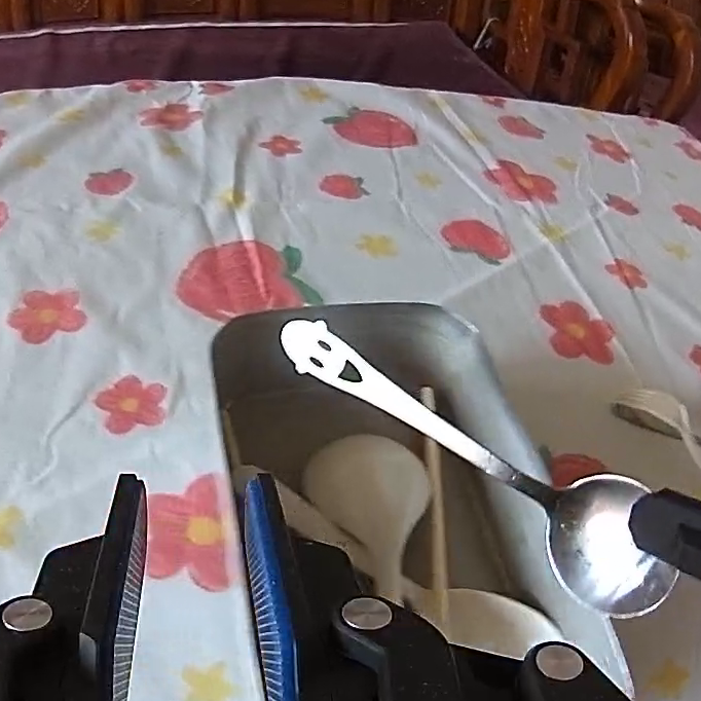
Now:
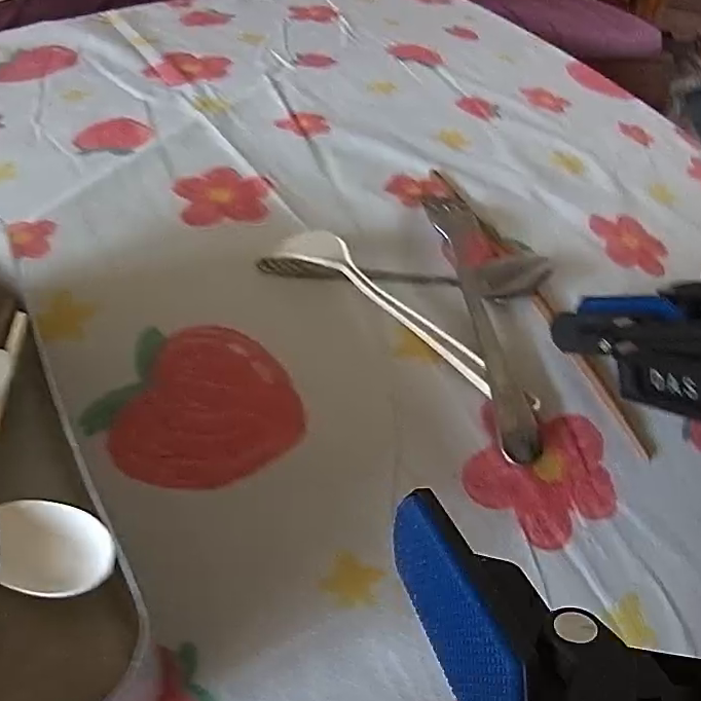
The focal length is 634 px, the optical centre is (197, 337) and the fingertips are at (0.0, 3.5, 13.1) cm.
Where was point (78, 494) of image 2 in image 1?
[521, 595]
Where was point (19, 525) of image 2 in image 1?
[482, 612]
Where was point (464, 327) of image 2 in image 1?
out of view
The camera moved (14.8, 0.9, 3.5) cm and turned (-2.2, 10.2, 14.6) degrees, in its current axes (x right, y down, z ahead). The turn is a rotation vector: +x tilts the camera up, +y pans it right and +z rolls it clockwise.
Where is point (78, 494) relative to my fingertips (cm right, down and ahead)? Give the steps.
Match in image 1: (521, 595)
Lens distortion: too large to triangulate
Estimated depth ≈ 21.9 cm
Right of the camera ≈ -4.3 cm
Down from the camera ≈ 5.6 cm
From the fingertips = (right, down, depth) - fingertips = (-4.3, 5.6, 21.9) - (0.0, 3.5, 13.1) = (-4.3, 2.1, 8.8) cm
Is that point where the fingertips would close? no
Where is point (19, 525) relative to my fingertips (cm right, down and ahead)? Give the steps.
Match in image 1: (482, 612)
Lens distortion: too large to triangulate
Estimated depth ≈ 19.3 cm
Right of the camera ≈ -5.8 cm
Down from the camera ≈ 6.1 cm
From the fingertips = (right, down, depth) - fingertips = (-5.8, 6.1, 19.3) - (0.0, 3.5, 13.1) = (-5.8, 2.6, 6.2) cm
Is that point where the fingertips would close? no
